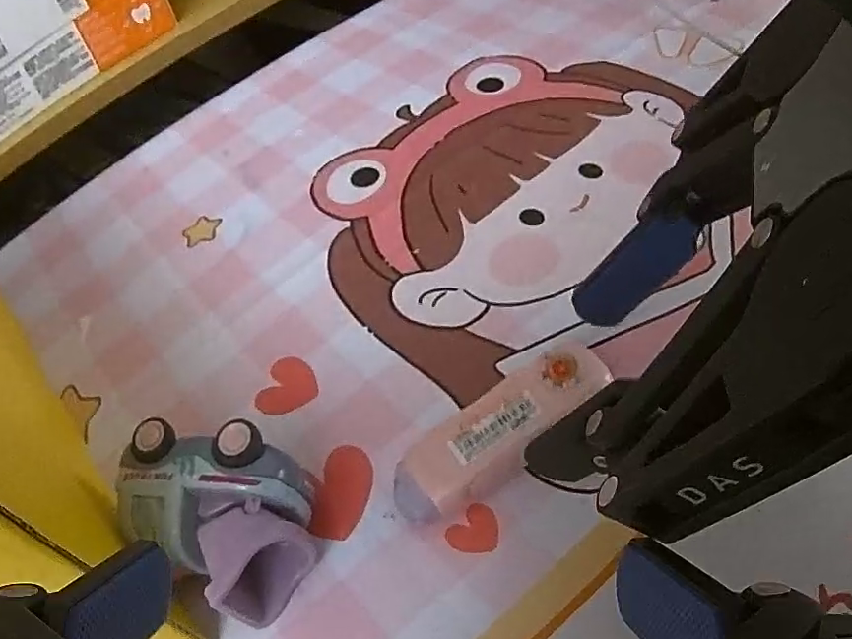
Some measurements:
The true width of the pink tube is 25 millimetres.
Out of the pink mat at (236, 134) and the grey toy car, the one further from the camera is the pink mat.
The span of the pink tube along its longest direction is 76 millimetres.
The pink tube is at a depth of 217 millimetres.
